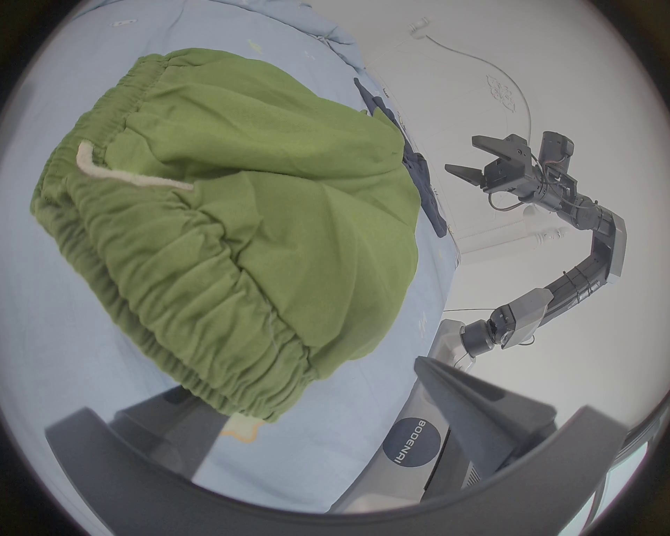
[INFO] point (447, 117) depth value: 63 centimeters.
[INFO] range to point (421, 135): 74 centimeters.
[INFO] point (353, 413)-point (440, 224) closer to camera: Point (353, 413).
[INFO] point (432, 213) ↔ point (318, 385) distance: 56 centimeters.
[INFO] point (447, 117) to point (440, 224) dist: 61 centimeters.
[INFO] range to point (291, 430): 10 centimeters.
